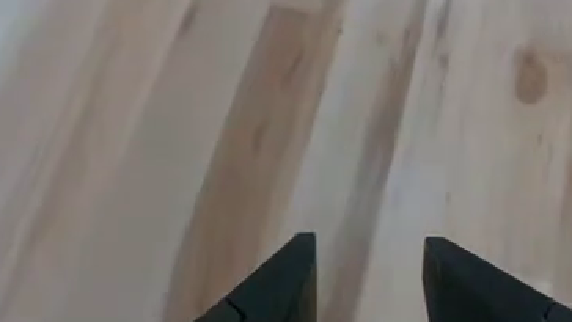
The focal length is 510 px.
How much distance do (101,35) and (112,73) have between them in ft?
0.085

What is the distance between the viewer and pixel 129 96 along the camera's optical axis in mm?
276

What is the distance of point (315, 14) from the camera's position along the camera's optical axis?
293mm

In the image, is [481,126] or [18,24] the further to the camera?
[18,24]

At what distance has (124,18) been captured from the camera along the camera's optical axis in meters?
0.295

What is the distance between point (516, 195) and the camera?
0.816 ft

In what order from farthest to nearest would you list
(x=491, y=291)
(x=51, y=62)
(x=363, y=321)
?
(x=51, y=62) → (x=363, y=321) → (x=491, y=291)

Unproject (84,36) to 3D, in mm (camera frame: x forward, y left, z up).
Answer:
(291, 111, 68)

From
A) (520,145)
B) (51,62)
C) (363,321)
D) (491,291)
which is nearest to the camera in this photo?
(491,291)

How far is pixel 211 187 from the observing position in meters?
0.255

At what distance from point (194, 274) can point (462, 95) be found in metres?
0.167

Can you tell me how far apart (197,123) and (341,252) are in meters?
0.100

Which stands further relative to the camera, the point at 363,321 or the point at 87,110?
the point at 87,110

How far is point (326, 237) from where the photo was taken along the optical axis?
0.800 feet

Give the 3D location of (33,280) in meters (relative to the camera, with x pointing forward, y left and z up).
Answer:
(0.240, 0.116, -0.055)

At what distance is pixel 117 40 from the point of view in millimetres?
290

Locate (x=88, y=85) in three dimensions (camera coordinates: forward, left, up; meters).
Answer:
(0.279, 0.104, 0.040)

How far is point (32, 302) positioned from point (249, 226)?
0.339 feet

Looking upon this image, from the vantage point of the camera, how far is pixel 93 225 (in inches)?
9.83

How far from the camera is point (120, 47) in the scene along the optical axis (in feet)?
0.944

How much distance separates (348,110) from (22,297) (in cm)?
18.0

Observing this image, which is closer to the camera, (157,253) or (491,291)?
(491,291)

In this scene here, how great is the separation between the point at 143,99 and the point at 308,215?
10.8 centimetres
